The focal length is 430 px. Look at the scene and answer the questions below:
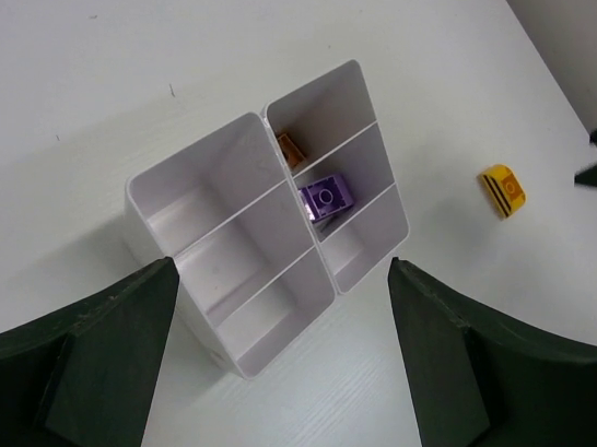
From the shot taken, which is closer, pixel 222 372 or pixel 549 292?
pixel 222 372

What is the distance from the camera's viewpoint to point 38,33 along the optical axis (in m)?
0.354

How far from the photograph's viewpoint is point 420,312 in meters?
0.113

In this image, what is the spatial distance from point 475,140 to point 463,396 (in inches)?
20.37

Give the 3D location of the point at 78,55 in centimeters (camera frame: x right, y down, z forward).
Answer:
(-18.9, -14.5, 36.3)

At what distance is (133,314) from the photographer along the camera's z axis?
0.113 m

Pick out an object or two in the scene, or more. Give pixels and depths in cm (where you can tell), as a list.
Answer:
- orange-brown brick (291, 149)
- purple brick (326, 197): 38.2 cm

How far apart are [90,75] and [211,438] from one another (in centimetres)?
31.7

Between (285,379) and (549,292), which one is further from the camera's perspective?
(549,292)

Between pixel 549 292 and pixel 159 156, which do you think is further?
pixel 549 292

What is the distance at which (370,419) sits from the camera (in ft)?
1.300

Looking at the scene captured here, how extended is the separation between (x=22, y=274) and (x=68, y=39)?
0.663ft

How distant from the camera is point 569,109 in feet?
2.127

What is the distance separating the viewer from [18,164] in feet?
1.068

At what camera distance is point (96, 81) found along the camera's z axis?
0.365 meters

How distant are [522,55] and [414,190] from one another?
0.333 metres

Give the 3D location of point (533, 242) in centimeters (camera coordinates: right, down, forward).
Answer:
(30.0, 2.4, 54.4)

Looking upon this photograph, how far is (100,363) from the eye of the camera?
95mm
